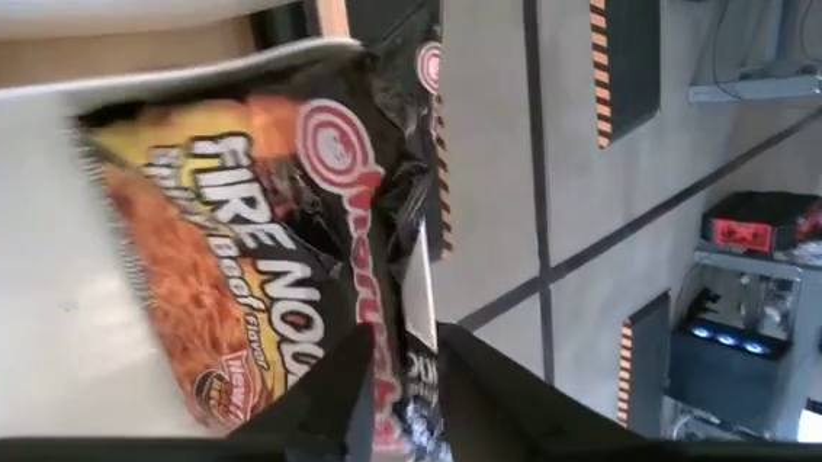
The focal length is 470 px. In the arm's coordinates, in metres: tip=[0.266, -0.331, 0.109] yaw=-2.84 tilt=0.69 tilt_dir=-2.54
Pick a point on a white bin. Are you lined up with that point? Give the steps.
White bin: pixel (10, 291)
Where the gripper would land, going straight down: (389, 337)
Error right in the image: about -0.072 m
Error up in the image: about 0.001 m
Image right, in the arm's axes = (cos(yaw), sin(yaw)) = (cos(-2.84), sin(-2.84)) = (-0.955, -0.297)
Image up, in the arm's axes = (-sin(yaw), cos(yaw)) = (0.297, -0.955)
Move = error right * image right + error up * image up = -0.072 * (-0.955, -0.297) + 0.001 * (0.297, -0.955) = (0.069, 0.020) m
New position = tip + move = (0.266, -0.331) + (0.069, 0.020) = (0.335, -0.311) m
Distance to move = sqrt(0.069^2 + 0.020^2) = 0.072 m
Lined up (within 0.02 m)? 0.072 >= 0.02, so no
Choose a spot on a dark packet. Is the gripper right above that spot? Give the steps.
Dark packet: pixel (262, 269)
Where the gripper would land, going straight down: (389, 337)
Error right in the image: about -0.016 m
Error up in the image: about 0.013 m
Image right, in the arm's axes = (cos(yaw), sin(yaw)) = (cos(-2.84), sin(-2.84)) = (-0.955, -0.297)
Image up, in the arm's axes = (-sin(yaw), cos(yaw)) = (0.297, -0.955)
Move = error right * image right + error up * image up = -0.016 * (-0.955, -0.297) + 0.013 * (0.297, -0.955) = (0.019, -0.008) m
New position = tip + move = (0.266, -0.331) + (0.019, -0.008) = (0.285, -0.339) m
Distance to move = sqrt(0.019^2 + (-0.008)^2) = 0.021 m
Lined up (within 0.02 m)? 0.021 >= 0.02, so no
